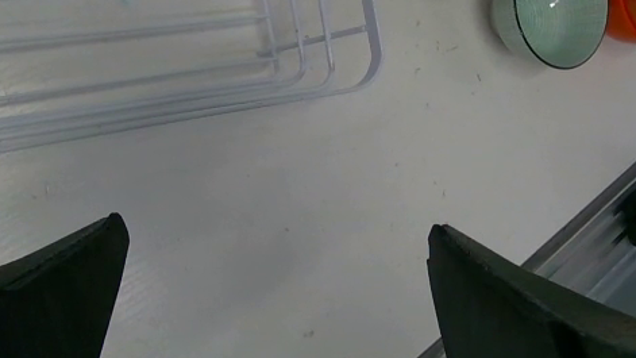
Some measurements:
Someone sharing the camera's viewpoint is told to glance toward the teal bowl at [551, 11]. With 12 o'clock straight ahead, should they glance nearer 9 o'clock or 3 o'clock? 3 o'clock
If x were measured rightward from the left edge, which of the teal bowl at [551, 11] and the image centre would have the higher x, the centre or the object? the object
